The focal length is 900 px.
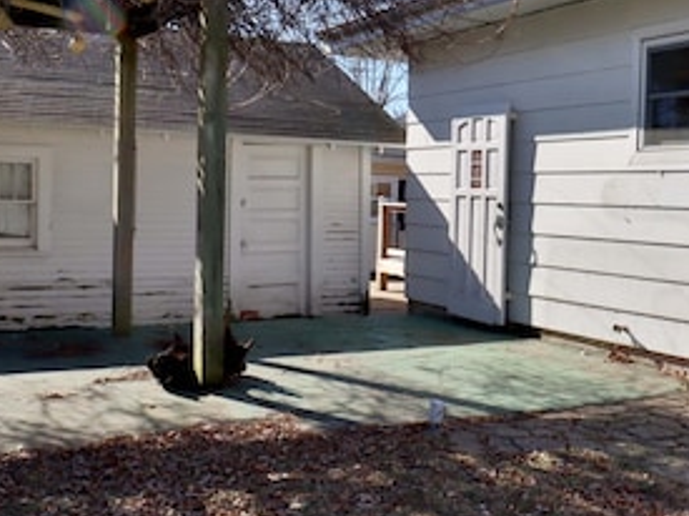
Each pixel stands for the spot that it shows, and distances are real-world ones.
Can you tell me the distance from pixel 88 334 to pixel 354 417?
435 centimetres

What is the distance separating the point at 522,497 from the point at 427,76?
6389 mm

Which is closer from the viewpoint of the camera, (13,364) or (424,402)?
(424,402)

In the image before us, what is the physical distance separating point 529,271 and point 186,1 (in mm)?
3865

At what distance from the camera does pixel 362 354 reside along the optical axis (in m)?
7.59

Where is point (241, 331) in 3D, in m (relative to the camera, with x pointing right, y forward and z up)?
(-0.98, 9.04, -0.72)

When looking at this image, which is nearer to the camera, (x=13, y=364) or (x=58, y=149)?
(x=13, y=364)

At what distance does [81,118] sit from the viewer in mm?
9219

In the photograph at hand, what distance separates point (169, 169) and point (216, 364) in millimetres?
4255

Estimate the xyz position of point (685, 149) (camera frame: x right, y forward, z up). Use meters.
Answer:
(2.54, 6.41, 0.81)

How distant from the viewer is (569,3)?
7439 millimetres

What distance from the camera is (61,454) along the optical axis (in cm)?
477

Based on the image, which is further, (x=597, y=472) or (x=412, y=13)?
(x=412, y=13)

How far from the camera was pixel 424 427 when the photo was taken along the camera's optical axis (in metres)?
5.21

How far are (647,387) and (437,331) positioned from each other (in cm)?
284

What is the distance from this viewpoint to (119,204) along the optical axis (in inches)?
301

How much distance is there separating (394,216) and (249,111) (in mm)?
5263

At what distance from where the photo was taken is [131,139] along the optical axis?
766 centimetres

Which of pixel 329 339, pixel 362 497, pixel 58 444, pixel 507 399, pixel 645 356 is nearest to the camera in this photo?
pixel 362 497

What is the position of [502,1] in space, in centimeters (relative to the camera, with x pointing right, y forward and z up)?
(137, 757, 221)

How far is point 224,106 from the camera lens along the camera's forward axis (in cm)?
581

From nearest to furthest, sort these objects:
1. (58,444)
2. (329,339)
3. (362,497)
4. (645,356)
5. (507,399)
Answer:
(362,497), (58,444), (507,399), (645,356), (329,339)

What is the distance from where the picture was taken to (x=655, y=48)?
6.68 metres
